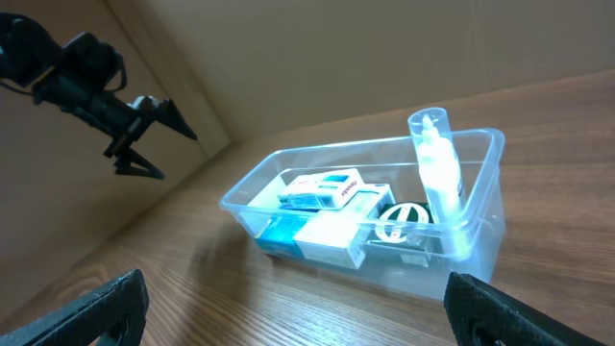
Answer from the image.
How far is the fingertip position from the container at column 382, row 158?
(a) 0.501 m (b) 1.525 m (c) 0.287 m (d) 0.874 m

c

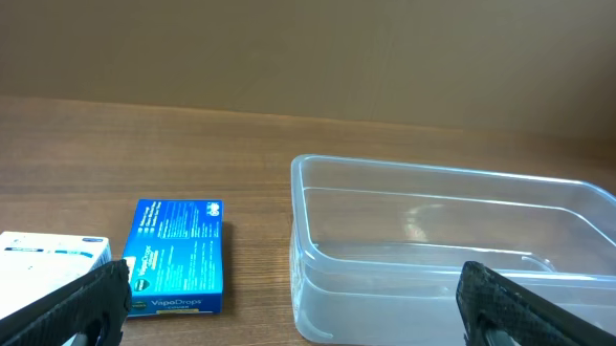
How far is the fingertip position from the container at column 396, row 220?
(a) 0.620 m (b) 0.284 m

b

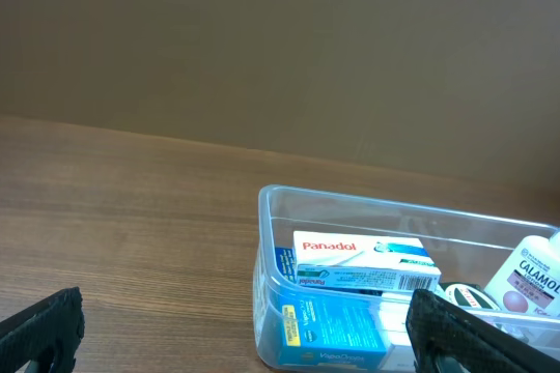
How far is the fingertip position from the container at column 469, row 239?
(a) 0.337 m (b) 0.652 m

a

